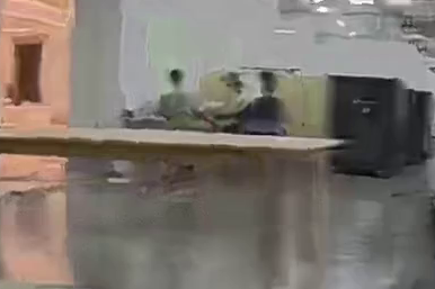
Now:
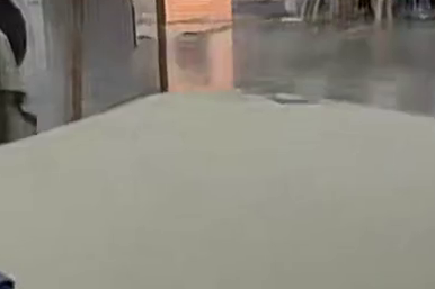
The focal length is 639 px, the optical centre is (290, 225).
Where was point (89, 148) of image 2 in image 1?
out of view
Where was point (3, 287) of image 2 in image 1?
out of view
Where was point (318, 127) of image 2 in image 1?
out of view
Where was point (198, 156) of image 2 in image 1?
out of view
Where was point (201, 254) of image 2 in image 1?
out of view
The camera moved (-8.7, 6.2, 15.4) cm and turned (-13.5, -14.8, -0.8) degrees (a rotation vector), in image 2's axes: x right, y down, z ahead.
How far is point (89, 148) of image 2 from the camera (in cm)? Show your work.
Match in image 1: out of view, so can't triangulate
Depth by eye ≈ 91.8 cm
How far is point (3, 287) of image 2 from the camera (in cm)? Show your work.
Match in image 1: out of view, so can't triangulate
Depth by eye ≈ 49.2 cm
